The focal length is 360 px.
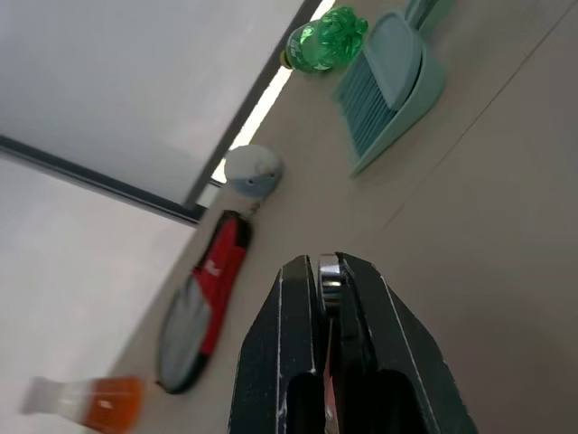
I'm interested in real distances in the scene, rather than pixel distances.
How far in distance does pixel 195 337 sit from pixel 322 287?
0.45m

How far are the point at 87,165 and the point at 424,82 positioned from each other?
0.74 metres

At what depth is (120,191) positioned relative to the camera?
81.7cm

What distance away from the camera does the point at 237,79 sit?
73.0 centimetres

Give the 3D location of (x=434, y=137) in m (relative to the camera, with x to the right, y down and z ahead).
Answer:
(0.120, -0.063, 0.283)

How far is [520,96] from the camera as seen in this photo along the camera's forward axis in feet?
0.76

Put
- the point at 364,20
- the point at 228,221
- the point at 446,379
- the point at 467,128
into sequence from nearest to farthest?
the point at 446,379 → the point at 467,128 → the point at 364,20 → the point at 228,221

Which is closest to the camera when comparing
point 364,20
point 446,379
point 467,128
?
point 446,379

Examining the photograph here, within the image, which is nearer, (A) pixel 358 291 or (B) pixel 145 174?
(A) pixel 358 291

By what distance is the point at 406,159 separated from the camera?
30.3cm

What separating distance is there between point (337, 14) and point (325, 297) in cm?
42.5

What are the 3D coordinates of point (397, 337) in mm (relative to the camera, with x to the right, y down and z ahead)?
(21, 22, 65)

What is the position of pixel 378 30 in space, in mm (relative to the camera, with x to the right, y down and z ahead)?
(95, -188, 358)

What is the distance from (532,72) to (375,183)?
14.0 cm

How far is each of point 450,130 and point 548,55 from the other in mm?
73

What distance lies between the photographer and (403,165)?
30.5cm

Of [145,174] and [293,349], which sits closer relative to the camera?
[293,349]

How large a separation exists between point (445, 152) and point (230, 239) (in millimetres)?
306

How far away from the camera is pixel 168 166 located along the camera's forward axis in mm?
809

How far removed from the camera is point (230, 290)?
0.49 metres

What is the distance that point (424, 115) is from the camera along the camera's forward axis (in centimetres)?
30.4

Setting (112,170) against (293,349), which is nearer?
(293,349)

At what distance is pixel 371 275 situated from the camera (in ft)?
0.27
